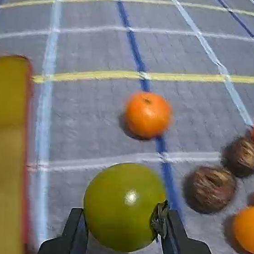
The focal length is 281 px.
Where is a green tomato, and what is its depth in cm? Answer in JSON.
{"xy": [124, 206], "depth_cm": 11.6}
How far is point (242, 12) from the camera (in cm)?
46.8
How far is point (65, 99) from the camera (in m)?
0.27
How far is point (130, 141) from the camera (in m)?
0.25
